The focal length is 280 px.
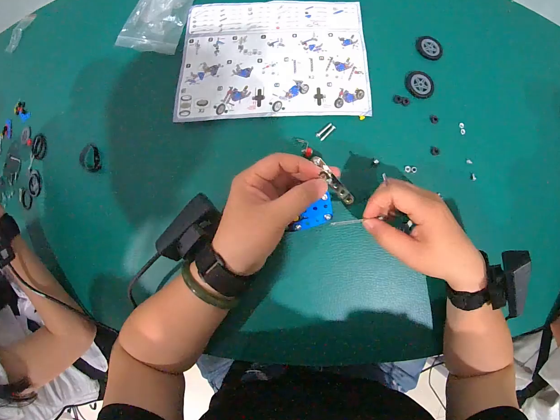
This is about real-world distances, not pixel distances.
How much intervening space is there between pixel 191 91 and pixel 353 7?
23.6 cm

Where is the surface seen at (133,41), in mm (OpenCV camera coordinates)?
(-217, -225, 300)

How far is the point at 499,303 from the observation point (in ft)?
0.661

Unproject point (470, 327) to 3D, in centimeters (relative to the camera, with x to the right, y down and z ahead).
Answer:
(19.6, 13.3, 22.9)

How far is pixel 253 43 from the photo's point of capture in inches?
11.84

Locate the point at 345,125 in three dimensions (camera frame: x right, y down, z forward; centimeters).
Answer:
(7.2, -9.5, 29.7)

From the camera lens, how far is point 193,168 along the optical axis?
0.296 metres

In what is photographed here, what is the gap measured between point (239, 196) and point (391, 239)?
0.140 metres

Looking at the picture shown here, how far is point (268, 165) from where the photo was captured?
0.242 m

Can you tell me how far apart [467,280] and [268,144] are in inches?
9.78

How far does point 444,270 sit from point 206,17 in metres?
0.402

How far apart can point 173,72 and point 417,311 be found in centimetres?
42.1

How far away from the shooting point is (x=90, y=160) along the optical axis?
1.019ft

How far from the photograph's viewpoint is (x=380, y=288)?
0.300 m

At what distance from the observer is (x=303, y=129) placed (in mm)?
298

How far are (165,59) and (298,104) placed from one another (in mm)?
190

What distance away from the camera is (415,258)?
8.84 inches

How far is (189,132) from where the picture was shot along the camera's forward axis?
298 millimetres
